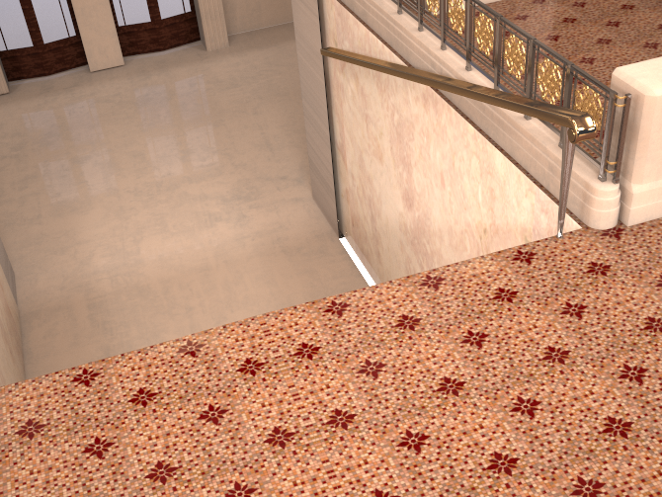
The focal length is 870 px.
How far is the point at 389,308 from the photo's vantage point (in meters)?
4.75

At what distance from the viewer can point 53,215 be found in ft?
38.8

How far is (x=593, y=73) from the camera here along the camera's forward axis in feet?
22.8

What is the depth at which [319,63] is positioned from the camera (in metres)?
9.68

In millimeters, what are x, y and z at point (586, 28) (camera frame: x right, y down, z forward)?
(2151, -1837, 7684)

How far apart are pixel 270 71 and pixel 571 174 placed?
34.3 feet

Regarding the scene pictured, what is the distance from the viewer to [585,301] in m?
4.66

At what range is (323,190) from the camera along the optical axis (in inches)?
430

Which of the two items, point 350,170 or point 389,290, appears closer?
point 389,290

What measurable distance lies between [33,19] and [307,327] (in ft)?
40.9

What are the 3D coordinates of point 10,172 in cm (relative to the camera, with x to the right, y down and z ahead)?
(-475, -112, 1299)

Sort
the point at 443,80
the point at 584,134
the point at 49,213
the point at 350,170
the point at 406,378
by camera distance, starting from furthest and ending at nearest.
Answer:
the point at 49,213
the point at 350,170
the point at 443,80
the point at 584,134
the point at 406,378

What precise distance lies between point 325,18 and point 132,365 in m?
5.71

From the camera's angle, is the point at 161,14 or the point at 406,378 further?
the point at 161,14

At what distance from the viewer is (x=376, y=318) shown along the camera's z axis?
4685 mm

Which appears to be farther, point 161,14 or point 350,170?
point 161,14

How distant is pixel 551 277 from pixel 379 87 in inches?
148

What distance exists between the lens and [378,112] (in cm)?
837

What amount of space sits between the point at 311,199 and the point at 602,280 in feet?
23.2

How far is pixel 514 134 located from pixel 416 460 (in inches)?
110

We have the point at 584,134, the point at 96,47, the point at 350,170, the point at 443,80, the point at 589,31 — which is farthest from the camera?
the point at 96,47

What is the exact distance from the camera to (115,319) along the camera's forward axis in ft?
32.1

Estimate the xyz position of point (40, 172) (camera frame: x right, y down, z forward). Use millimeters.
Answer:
(-4282, -1108, 12911)
